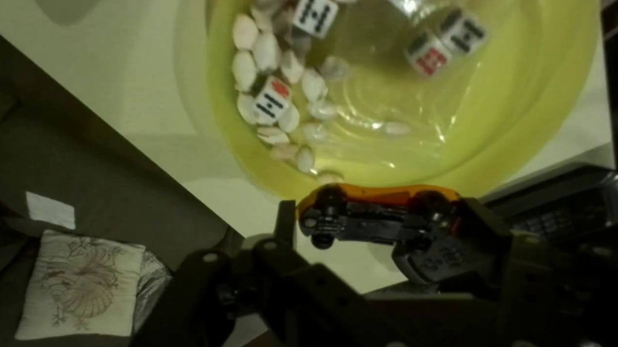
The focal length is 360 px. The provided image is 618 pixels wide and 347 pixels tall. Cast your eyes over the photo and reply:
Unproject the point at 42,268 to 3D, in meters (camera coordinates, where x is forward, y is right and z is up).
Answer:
(1.461, -1.075, -0.386)

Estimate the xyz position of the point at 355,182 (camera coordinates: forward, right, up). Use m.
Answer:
(0.240, 0.031, -0.006)

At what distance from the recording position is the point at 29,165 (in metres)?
1.255

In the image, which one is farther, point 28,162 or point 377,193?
point 28,162

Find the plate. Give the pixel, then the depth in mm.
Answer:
(554, 80), 189 mm

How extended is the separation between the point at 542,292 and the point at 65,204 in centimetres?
161.7

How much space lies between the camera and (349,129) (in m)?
0.208

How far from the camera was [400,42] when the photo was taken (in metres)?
0.175

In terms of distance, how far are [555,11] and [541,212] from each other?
140 mm

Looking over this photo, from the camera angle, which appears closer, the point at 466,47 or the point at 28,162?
the point at 466,47

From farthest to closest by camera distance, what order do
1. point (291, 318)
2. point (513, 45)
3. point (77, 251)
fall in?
point (77, 251) → point (513, 45) → point (291, 318)

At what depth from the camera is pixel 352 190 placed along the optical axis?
0.517 ft

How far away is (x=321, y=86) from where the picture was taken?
186 millimetres

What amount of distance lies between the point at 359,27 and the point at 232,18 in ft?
0.194

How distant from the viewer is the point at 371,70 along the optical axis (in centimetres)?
18.5

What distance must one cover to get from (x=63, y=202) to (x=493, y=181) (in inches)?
61.18

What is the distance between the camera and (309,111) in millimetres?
198

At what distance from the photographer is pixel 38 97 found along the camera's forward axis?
1239 mm
